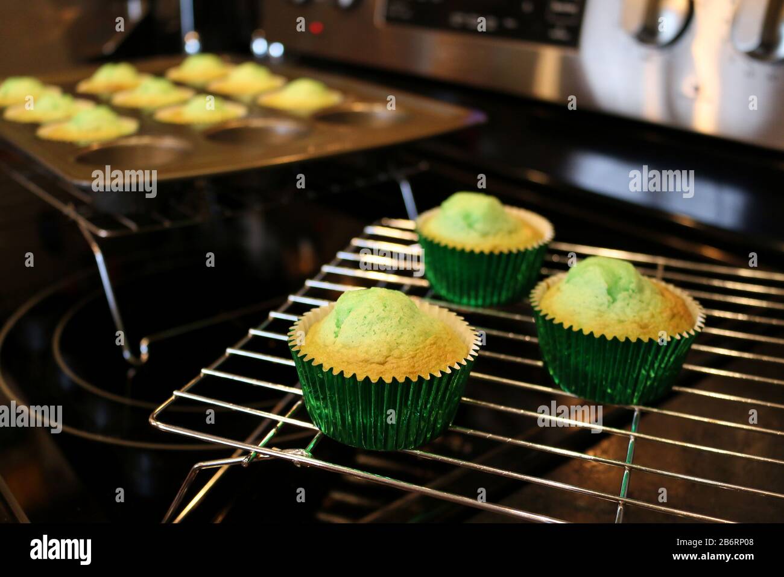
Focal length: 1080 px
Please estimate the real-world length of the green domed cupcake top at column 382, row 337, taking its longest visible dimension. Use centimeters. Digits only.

6.0

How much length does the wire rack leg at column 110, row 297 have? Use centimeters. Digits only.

7.4

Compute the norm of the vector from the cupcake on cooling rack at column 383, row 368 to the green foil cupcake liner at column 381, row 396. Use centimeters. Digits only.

1.1

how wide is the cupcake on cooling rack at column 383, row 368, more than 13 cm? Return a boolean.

False

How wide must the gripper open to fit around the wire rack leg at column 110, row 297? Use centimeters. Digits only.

0.3

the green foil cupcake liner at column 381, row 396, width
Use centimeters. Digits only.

5.9

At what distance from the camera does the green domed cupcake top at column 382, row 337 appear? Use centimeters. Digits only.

40.4

